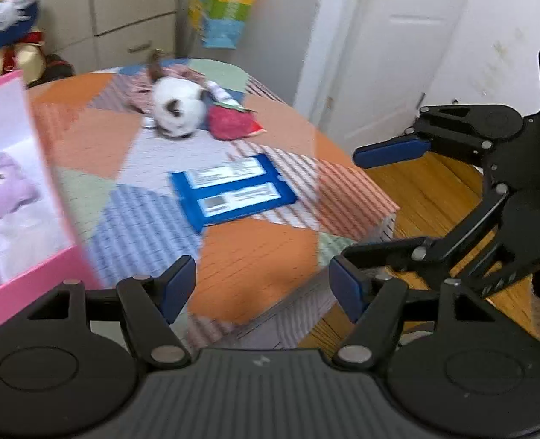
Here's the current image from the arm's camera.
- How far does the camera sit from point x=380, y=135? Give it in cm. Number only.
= 141.5
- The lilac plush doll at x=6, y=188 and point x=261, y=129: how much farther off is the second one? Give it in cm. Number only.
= 18.6
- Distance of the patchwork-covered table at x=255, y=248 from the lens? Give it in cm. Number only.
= 33.7
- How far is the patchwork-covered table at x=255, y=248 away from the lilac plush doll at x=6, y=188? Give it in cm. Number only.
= 29.5
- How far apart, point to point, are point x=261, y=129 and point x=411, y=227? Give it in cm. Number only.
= 103.7
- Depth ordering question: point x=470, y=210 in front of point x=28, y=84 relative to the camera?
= no
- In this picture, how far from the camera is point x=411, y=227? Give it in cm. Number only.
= 126.8
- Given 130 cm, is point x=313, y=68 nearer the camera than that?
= yes
